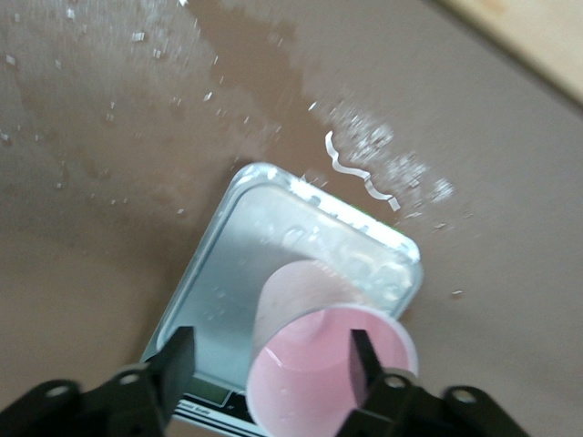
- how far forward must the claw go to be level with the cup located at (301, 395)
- Around 1.7 cm forward.
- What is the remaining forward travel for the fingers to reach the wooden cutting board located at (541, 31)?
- That'd be 9.3 cm.
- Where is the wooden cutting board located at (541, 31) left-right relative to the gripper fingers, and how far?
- About 18.0 cm right, I think.
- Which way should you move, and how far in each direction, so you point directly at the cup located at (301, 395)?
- 1.4 cm right and 3.0 cm down.
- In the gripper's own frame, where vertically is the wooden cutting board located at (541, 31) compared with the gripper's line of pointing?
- Should be 18.6 cm up.
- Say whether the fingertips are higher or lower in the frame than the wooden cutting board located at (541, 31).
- In the frame, the fingertips appear lower than the wooden cutting board located at (541, 31).
